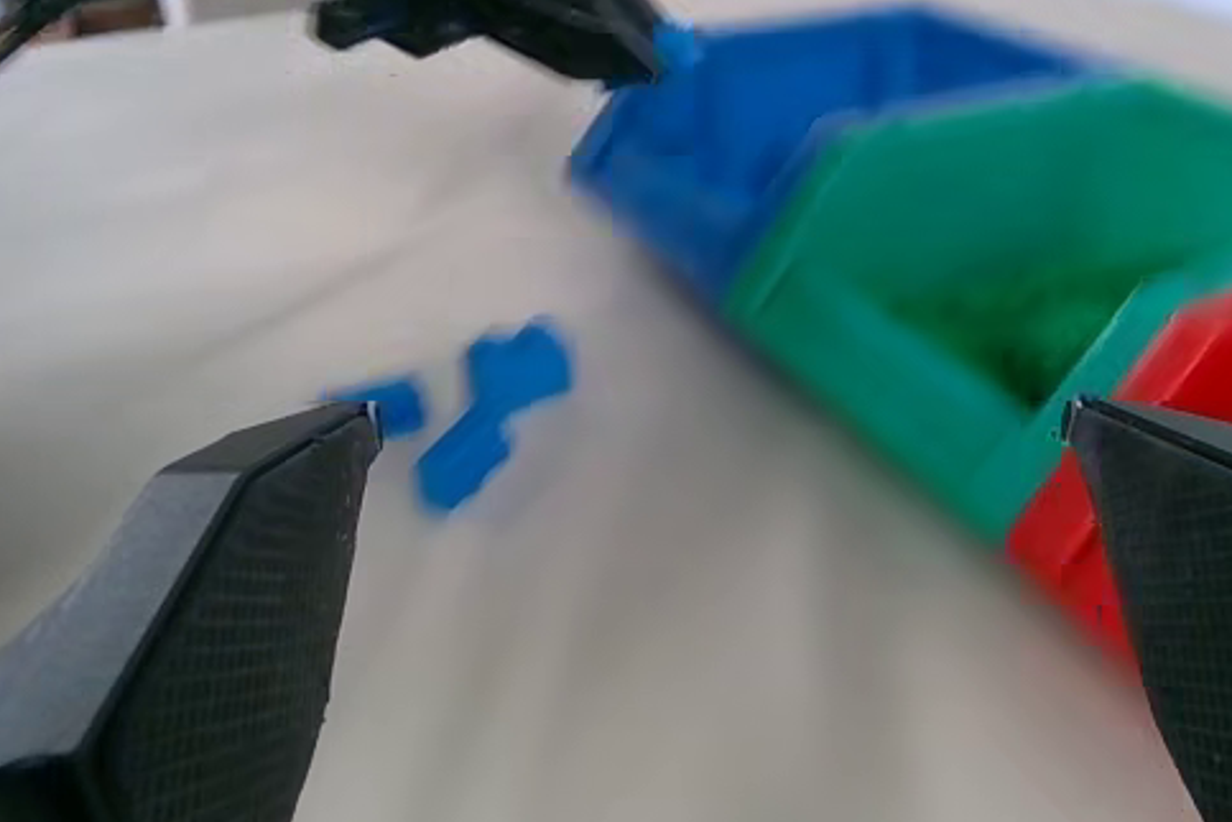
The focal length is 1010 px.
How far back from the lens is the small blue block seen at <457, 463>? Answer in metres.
0.268 m.
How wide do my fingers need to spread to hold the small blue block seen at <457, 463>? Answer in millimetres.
17 mm.
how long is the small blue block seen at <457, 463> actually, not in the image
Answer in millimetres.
31 mm.
